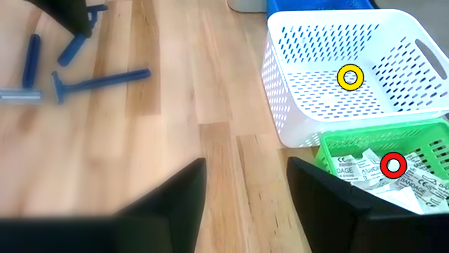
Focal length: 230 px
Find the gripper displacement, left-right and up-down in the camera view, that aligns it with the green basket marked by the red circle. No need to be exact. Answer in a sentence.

Depth aside, aligning with the green basket marked by the red circle needs a move of 0.17m right and 0.07m down.

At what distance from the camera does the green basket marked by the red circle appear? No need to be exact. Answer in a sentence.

From the look of it, the green basket marked by the red circle is 0.25m from the camera.

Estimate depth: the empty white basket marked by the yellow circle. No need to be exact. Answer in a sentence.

The camera is separated from the empty white basket marked by the yellow circle by 0.34m.

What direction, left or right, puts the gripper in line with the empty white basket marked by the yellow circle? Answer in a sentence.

Measured against the claw, the empty white basket marked by the yellow circle lies right.

